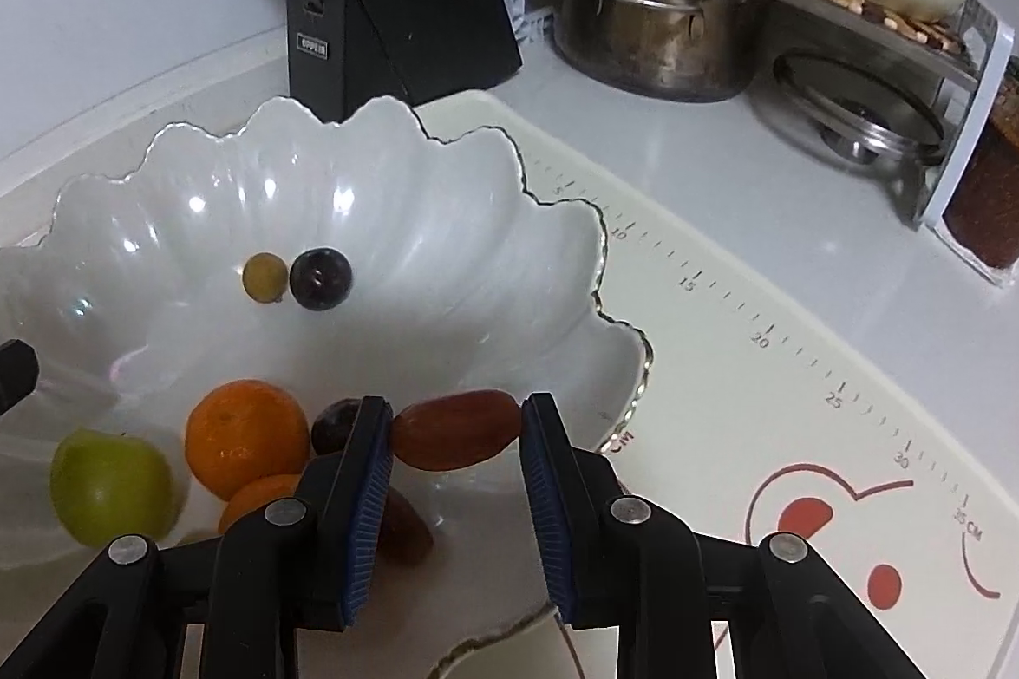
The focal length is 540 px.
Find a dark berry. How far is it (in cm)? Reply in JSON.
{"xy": [319, 277], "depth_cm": 23.3}
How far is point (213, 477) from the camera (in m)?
0.159
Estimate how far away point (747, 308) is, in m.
0.245
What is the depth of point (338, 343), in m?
0.232
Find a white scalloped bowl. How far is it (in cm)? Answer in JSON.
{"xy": [473, 289], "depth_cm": 23.1}
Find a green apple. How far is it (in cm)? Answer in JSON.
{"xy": [107, 485], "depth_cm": 13.8}
